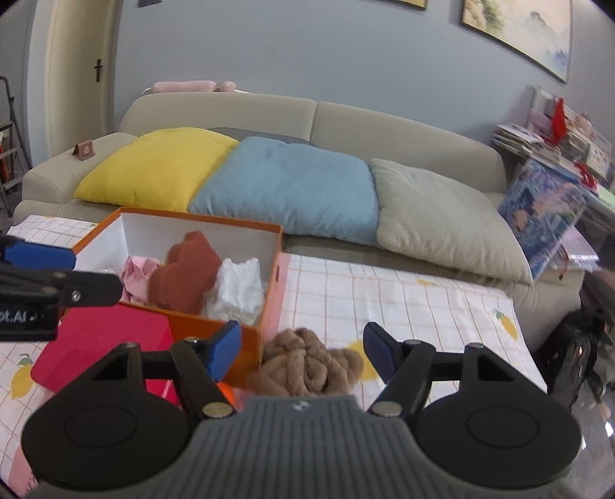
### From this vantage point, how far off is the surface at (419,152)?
114.9 cm

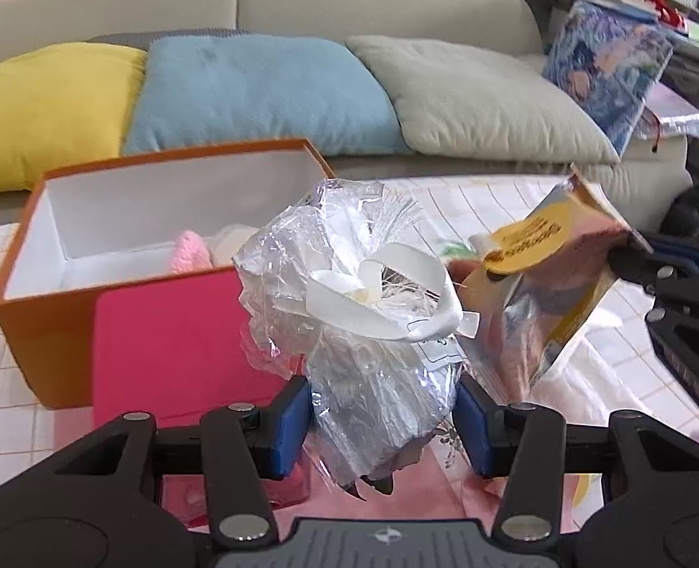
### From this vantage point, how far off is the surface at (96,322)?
26.4 cm

